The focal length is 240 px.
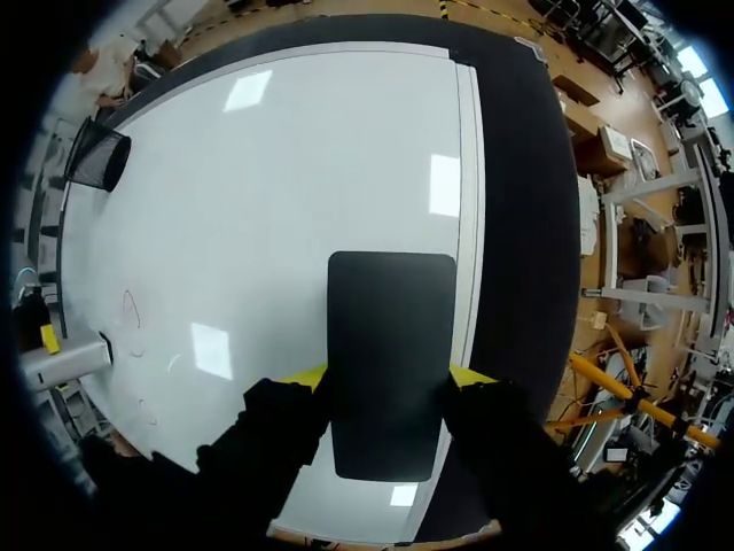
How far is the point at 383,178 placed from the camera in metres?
0.150

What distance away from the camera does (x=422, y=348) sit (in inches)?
3.64

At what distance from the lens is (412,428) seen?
0.092m

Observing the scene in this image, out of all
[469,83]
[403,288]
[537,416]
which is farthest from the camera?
[537,416]

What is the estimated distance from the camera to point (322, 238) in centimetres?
15.2

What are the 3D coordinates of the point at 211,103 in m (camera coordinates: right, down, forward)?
(-0.167, -0.170, 0.147)

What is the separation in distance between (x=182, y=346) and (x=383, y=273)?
0.669ft

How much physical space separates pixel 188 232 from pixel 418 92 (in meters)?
0.218

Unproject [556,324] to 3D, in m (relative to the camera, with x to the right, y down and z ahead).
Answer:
(0.146, 0.040, 0.159)

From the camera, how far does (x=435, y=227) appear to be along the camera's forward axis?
0.495ft

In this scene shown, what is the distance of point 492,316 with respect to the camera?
15.6 centimetres

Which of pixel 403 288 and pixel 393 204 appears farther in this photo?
pixel 393 204

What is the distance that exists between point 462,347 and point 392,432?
0.084m

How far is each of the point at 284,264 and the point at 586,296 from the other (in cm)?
134.8

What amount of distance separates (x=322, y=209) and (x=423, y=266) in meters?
0.090

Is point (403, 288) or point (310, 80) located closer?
point (403, 288)

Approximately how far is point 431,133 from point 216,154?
0.175 meters

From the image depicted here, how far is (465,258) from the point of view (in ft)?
0.497

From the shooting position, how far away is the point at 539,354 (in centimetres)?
16.0

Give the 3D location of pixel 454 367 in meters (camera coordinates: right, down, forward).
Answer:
(0.035, 0.044, 0.105)

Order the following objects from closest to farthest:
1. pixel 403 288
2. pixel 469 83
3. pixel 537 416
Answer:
pixel 403 288
pixel 469 83
pixel 537 416

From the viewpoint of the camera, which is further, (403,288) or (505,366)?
(505,366)

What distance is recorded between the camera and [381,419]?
9.2cm
